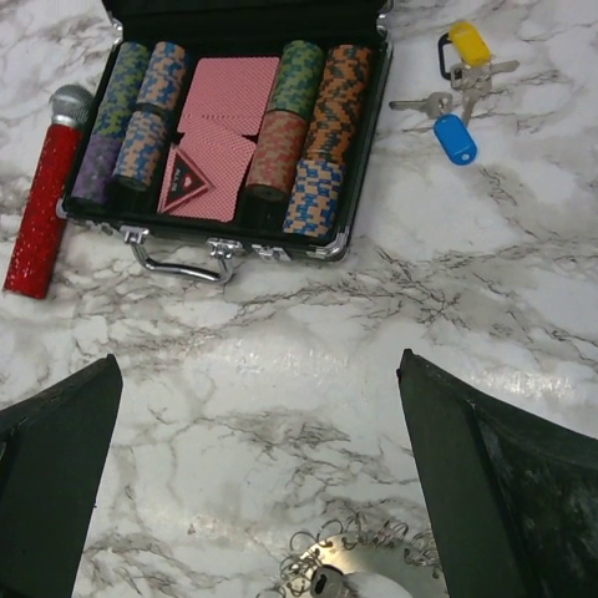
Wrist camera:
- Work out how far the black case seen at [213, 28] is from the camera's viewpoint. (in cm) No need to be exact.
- 48 cm.
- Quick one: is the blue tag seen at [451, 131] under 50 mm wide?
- yep
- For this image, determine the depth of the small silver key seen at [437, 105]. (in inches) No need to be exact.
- It's roughly 16 in from the lens.
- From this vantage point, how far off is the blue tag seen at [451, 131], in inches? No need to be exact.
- 16 in from the camera.
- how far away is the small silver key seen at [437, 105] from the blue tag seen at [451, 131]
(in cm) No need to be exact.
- Approximately 3 cm.
